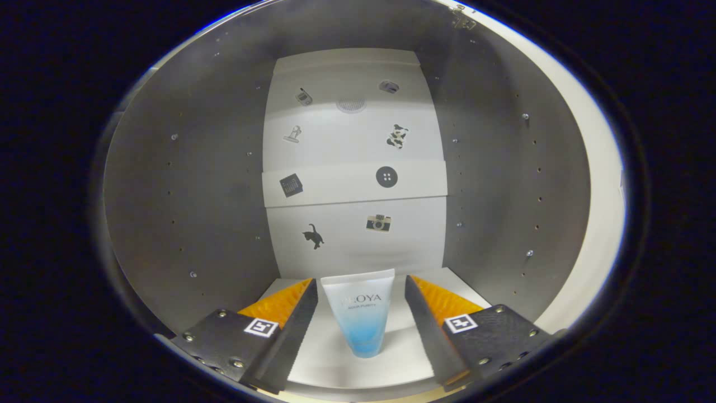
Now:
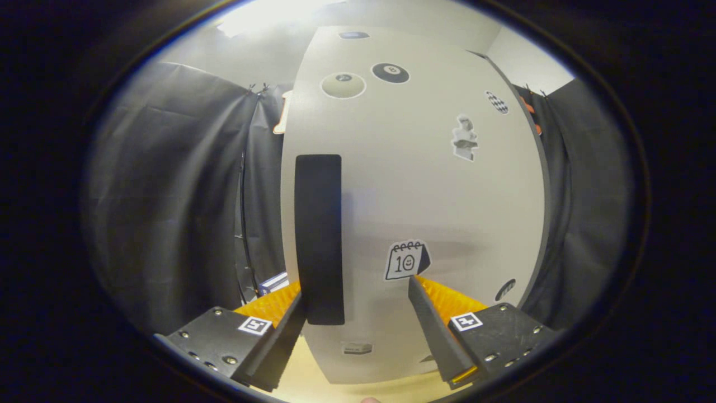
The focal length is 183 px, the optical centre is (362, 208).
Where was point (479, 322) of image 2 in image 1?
on the gripper
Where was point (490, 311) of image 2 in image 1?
on the gripper
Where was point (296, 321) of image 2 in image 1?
on the gripper
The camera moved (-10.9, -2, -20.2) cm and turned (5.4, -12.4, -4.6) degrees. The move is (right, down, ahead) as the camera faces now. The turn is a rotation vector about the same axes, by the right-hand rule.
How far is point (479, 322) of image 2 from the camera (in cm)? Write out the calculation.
Same point in image 1: it moves with the camera, so can't triangulate
Depth by eye: about 6.0 cm
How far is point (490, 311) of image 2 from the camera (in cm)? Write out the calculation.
Same point in image 1: it moves with the camera, so can't triangulate
Depth by eye: about 6.6 cm
